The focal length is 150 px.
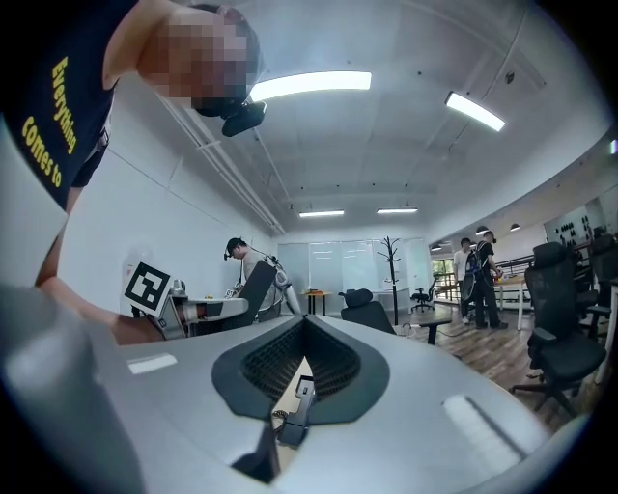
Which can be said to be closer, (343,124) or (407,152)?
(343,124)

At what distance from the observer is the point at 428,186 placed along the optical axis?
12.163ft

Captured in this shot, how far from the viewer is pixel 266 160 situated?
3.019 meters

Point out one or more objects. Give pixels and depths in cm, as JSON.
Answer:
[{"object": "lifted handset", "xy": [253, 285], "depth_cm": 26.2}]

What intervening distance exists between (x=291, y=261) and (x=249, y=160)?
10.819 feet

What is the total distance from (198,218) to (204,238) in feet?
1.133

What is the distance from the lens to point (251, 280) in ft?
0.870

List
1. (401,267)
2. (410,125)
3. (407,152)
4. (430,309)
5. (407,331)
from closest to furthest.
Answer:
(407,331)
(410,125)
(407,152)
(430,309)
(401,267)

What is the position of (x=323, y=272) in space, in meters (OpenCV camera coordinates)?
(0.510, 0.916, 4.670)

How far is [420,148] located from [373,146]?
1145 millimetres

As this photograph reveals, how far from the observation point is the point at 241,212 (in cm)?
333.0

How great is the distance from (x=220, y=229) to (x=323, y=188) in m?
3.032

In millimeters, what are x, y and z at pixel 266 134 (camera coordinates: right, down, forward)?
(-810, -2112, 2360)

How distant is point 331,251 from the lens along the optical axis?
4.808 metres

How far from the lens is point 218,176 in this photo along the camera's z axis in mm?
2476

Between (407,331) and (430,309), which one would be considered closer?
(407,331)

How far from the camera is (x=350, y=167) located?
3288 millimetres

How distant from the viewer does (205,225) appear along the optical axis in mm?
2152
